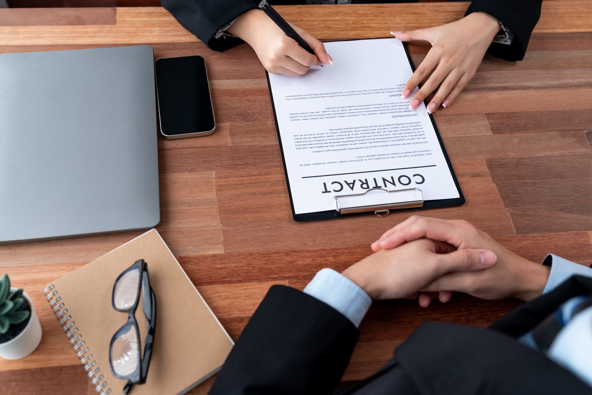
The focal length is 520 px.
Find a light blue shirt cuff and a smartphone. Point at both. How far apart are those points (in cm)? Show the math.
Light blue shirt cuff: at (340, 294), depth ~ 58.4 cm
Smartphone: at (183, 97), depth ~ 73.5 cm
Difference across the image ~ 32.3 cm
Depth difference = 73.5 - 58.4 = 15.1 cm
Straight-line distance = sqrt(difference across the image**2 + depth difference**2) = sqrt(32.3**2 + 15.1**2) = 35.7 cm
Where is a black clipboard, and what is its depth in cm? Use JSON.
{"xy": [372, 208], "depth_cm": 67.3}
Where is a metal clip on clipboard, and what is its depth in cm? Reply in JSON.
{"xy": [379, 201], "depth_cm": 67.9}
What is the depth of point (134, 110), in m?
0.70
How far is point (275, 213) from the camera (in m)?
0.67
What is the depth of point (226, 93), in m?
0.76
